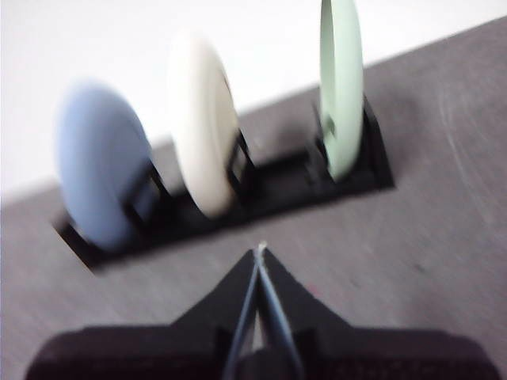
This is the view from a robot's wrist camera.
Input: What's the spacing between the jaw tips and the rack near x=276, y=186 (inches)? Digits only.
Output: 13.3
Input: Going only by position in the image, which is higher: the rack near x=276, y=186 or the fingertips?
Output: the rack near x=276, y=186
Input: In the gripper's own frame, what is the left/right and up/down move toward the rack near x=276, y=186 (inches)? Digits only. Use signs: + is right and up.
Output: (0.9, -3.7)
